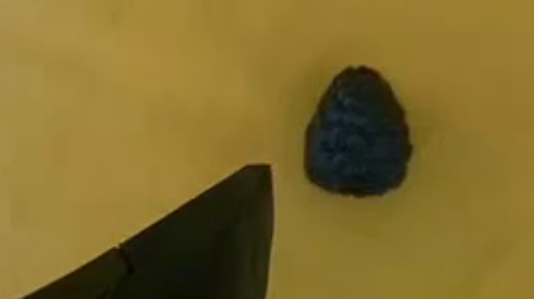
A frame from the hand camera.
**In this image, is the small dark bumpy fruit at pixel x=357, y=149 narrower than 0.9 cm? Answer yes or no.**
No.

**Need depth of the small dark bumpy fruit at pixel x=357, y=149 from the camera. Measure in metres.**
0.142

